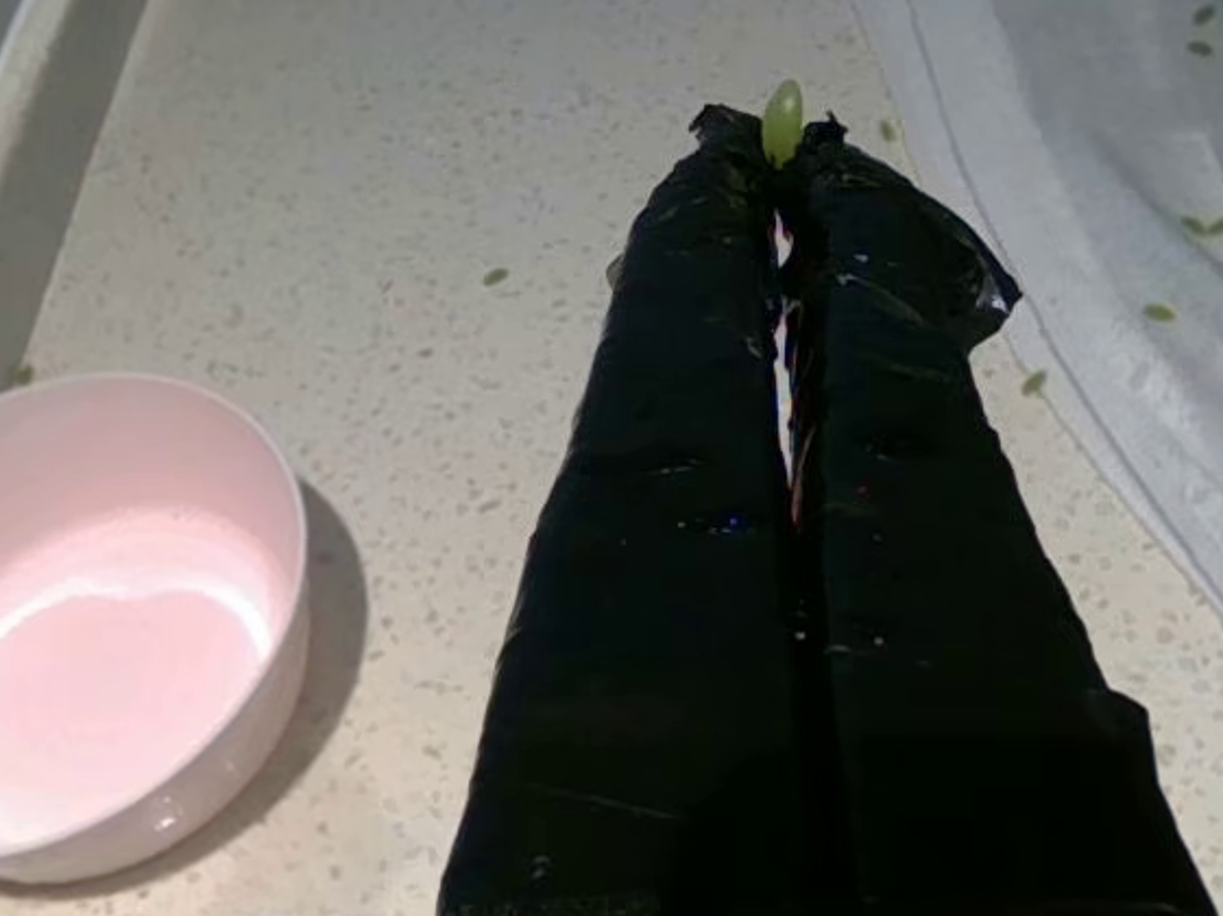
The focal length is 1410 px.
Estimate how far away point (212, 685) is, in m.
0.334
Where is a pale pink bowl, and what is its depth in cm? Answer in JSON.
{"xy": [40, 629], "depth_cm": 34.9}
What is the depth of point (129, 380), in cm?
34.6
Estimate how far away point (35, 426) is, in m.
0.350
